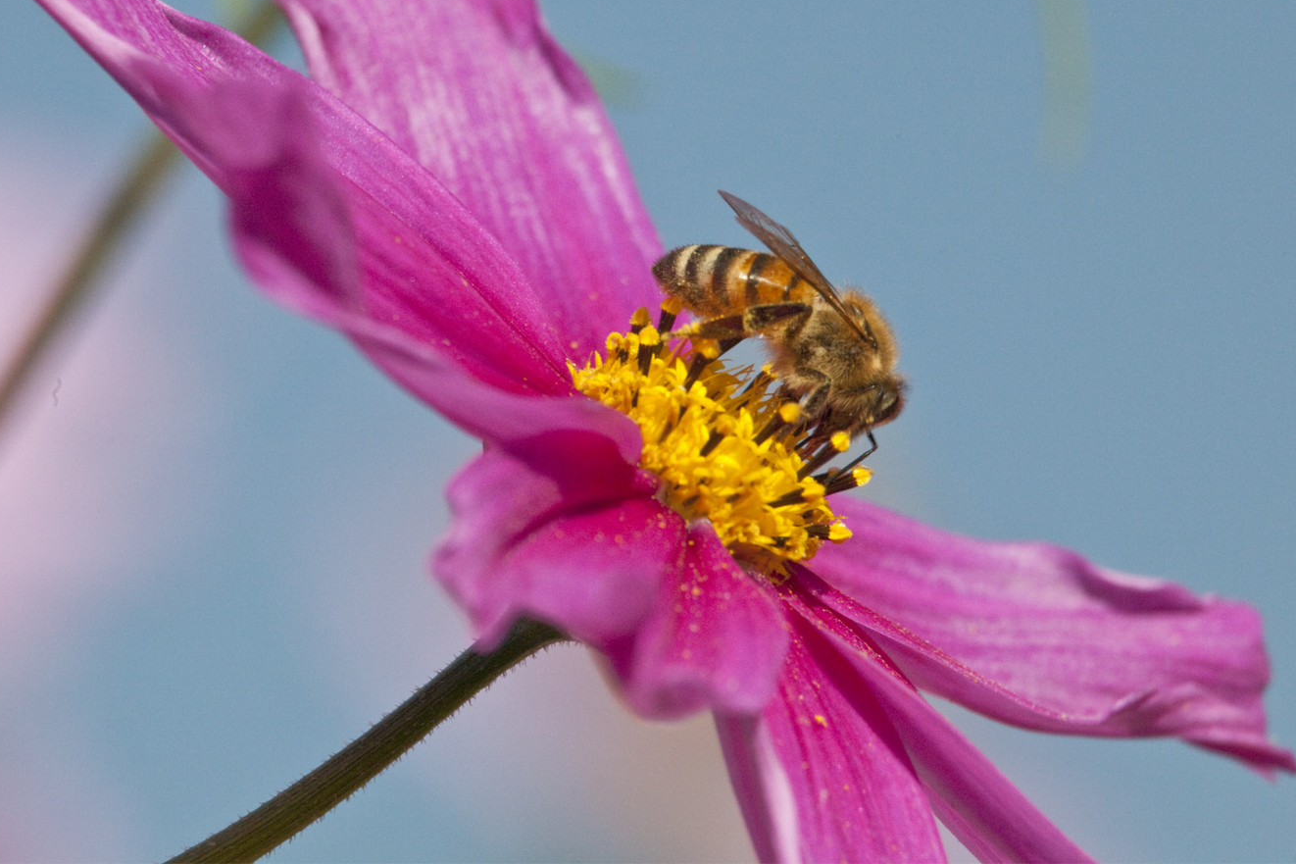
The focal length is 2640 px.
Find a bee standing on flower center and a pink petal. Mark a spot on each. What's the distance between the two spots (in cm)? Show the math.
Bee standing on flower center: pixel (790, 325), depth ≈ 12.3 cm
Pink petal: pixel (1053, 635), depth ≈ 13.0 cm
Gap across the image ≈ 2.0 cm
Depth gap = 13.0 - 12.3 = 0.7 cm
Straight-line distance = sqrt(gap across the image^2 + depth gap^2) = sqrt(2.0^2 + 0.7^2) = 2.1 cm
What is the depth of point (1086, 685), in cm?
12.8
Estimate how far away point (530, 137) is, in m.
0.132
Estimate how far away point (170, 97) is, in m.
0.095
